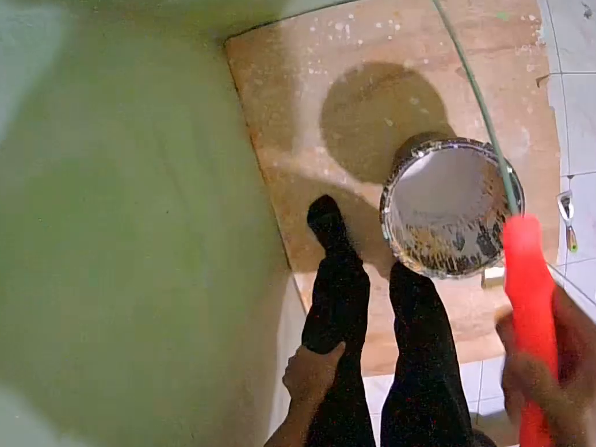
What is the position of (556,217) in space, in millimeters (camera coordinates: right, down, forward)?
(771, -29, 859)

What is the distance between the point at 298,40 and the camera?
0.838m

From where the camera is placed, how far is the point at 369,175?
0.945m

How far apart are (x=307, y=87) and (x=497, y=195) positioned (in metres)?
0.542

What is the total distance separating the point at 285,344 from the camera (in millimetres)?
954

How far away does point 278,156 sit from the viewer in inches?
38.86

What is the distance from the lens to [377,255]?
1018 millimetres

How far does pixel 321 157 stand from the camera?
960mm

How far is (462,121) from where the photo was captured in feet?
2.718

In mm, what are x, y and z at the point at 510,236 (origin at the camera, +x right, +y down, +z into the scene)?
(136, 7, 199)

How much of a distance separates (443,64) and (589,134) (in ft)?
1.588

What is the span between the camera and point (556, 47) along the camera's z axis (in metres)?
0.692

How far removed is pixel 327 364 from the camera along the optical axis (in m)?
0.557

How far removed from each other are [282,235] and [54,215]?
2.375 ft

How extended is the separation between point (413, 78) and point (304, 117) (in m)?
0.305

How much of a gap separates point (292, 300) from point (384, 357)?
15.33 inches

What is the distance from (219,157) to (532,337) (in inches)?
28.70

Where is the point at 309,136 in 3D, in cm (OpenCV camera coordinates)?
(3.1, -23.5, 94.5)
